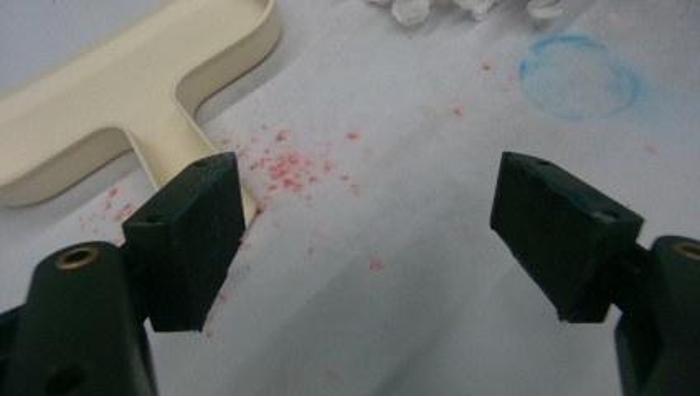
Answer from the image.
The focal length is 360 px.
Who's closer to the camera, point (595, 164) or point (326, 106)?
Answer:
That would be point (595, 164).
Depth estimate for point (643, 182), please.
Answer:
The depth is 126 mm.
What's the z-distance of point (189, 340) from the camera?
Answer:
Roughly 124 mm.
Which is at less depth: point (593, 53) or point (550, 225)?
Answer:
That would be point (550, 225).
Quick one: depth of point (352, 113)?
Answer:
The depth is 161 mm.
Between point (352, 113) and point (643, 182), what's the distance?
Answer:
roughly 114 mm
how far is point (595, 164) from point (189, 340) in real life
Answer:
About 159 mm apart.
